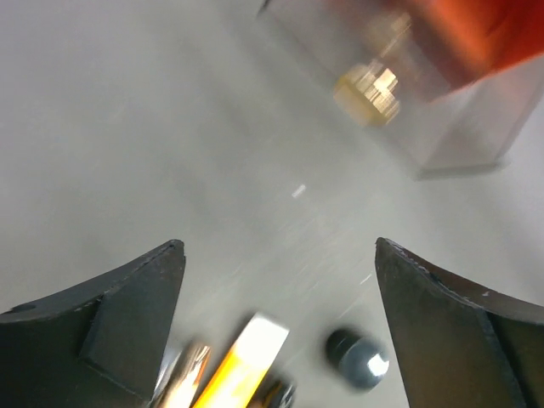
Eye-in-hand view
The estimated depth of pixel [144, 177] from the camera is 255 millimeters.
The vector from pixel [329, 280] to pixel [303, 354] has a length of 70 millimeters.
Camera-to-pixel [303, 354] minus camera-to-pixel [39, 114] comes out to 60 millimeters.
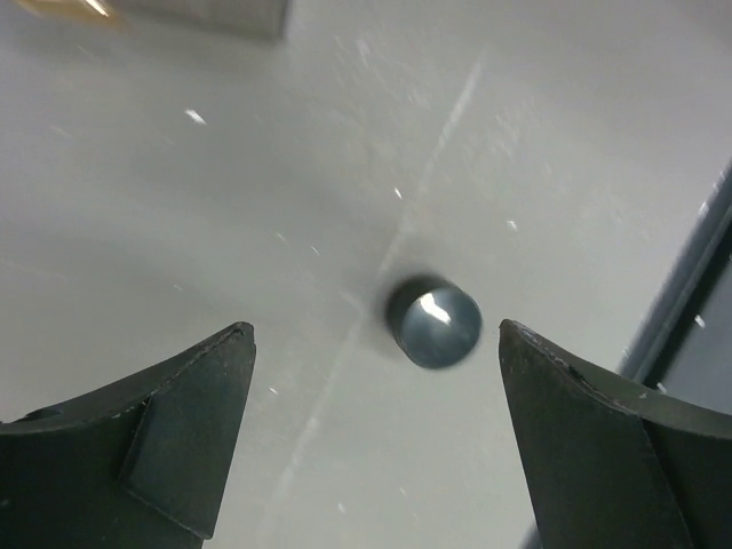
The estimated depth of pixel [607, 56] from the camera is 250 millimeters.
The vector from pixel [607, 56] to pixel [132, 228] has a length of 272 millimeters.
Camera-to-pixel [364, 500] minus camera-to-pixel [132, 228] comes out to 63 millimeters.
